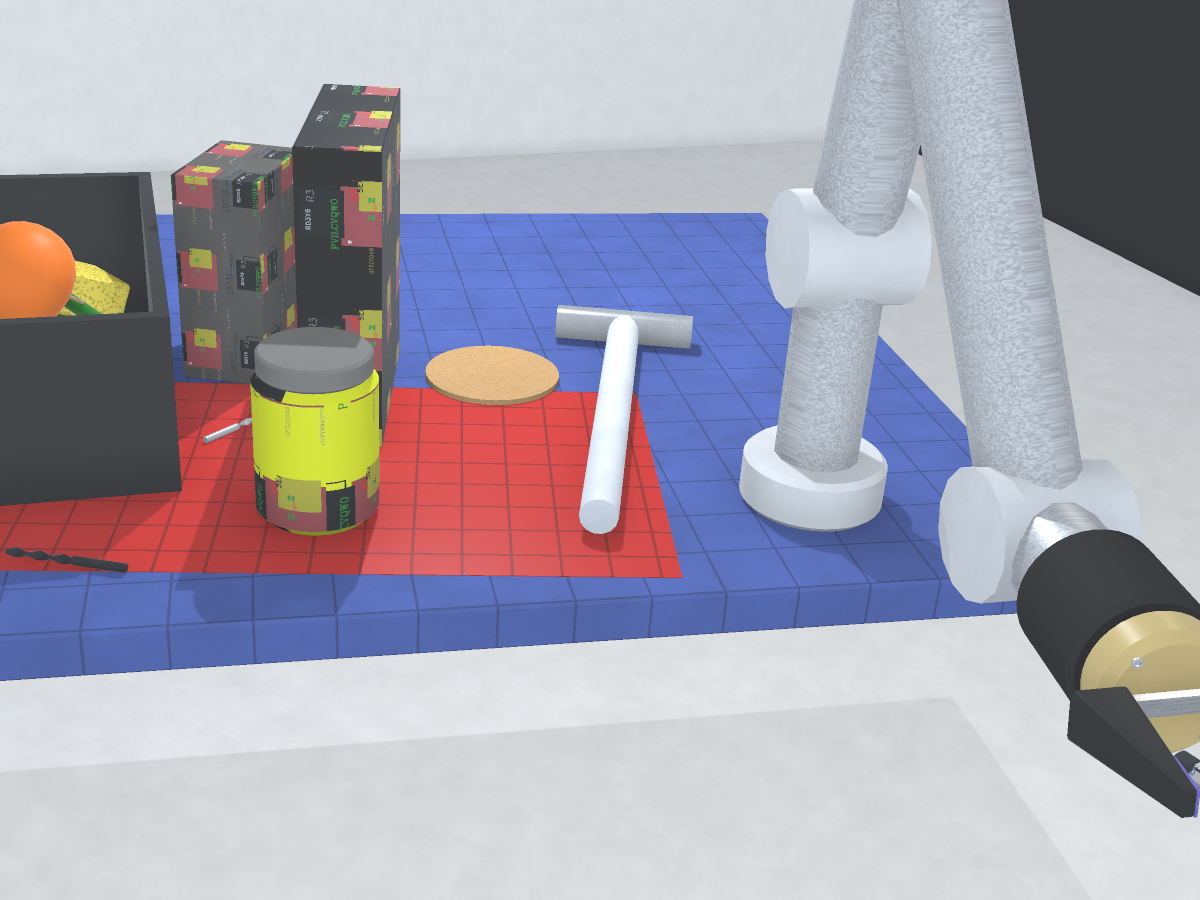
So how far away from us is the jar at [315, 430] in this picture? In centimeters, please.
87.1 centimeters.
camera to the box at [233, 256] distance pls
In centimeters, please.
105.1 centimeters.
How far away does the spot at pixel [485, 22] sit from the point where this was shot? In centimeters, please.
443.5 centimeters.
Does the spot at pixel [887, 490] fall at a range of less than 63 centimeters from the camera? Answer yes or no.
No.
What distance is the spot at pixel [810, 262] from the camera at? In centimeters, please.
87.3 centimeters.
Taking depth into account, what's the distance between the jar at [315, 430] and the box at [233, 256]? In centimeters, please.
23.9 centimeters.
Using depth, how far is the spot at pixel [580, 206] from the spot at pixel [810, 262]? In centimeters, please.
341.3 centimeters.
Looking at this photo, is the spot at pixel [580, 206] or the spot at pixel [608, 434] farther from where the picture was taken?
The spot at pixel [580, 206].
